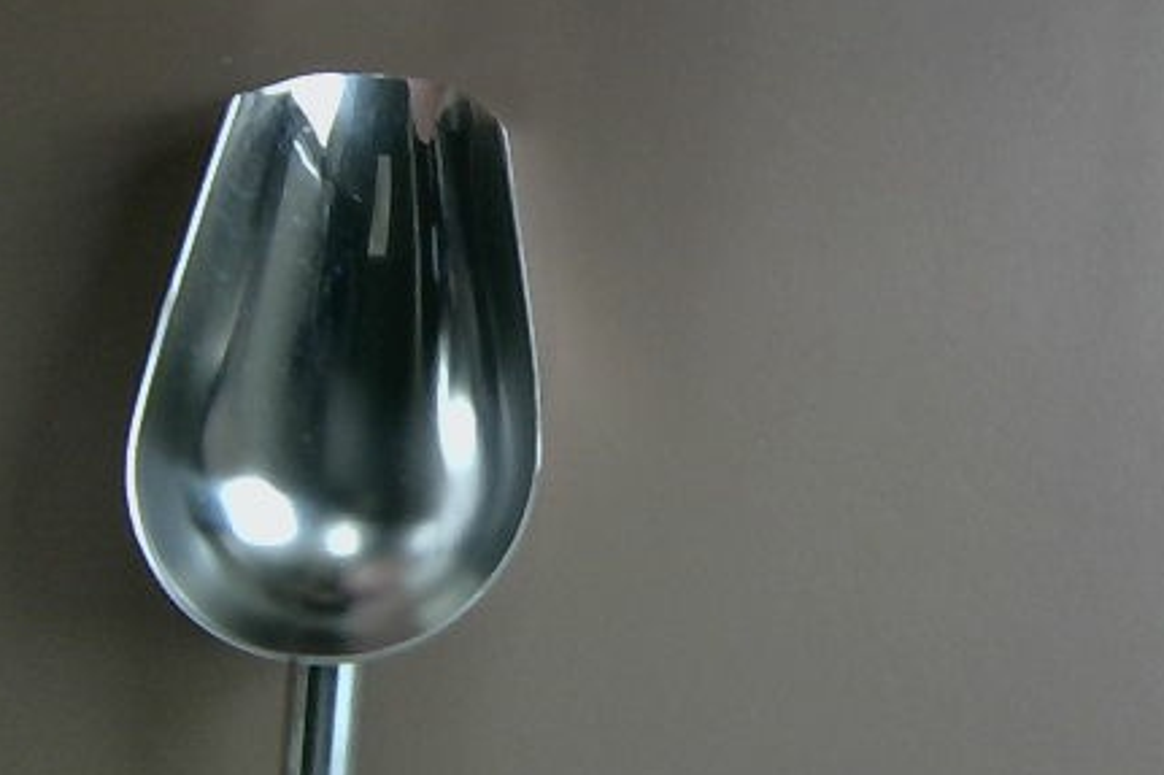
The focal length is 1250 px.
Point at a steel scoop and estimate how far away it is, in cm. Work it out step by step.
Pixel: (344, 384)
Edge pixels: (128, 455), (508, 550)
Apparent size = sqrt((508 - 128)^2 + (550 - 455)^2) = 392 px
Physical size: about 9.3 cm
Depth = focal length * physical size / apparent size = 1250 * 9.3 / 392 = 29.7 cm
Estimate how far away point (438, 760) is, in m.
0.35
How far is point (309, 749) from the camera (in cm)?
30.9
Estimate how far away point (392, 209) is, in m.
0.33
